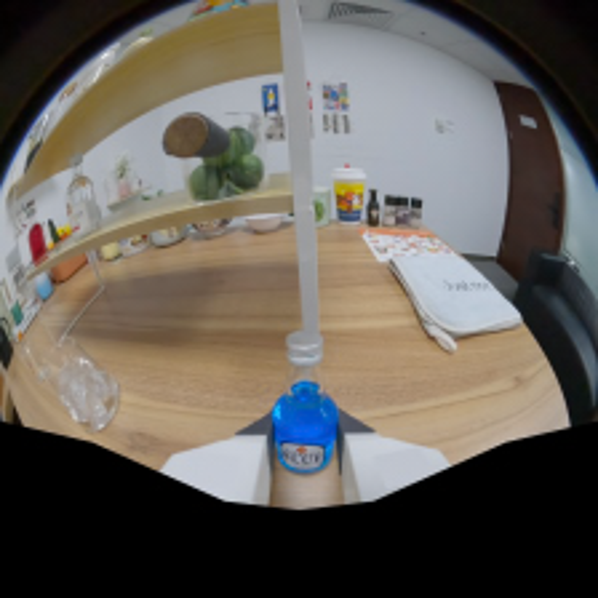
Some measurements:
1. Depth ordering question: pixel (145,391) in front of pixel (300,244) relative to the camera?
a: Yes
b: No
b
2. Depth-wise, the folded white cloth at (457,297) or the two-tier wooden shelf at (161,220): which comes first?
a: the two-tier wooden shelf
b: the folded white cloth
a
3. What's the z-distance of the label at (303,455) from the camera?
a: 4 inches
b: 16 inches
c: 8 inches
a
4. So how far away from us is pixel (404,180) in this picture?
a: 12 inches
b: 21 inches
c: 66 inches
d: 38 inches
c
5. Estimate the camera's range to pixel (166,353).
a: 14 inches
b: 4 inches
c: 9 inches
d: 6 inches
c
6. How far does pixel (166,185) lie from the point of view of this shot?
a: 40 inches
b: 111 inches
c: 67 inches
c
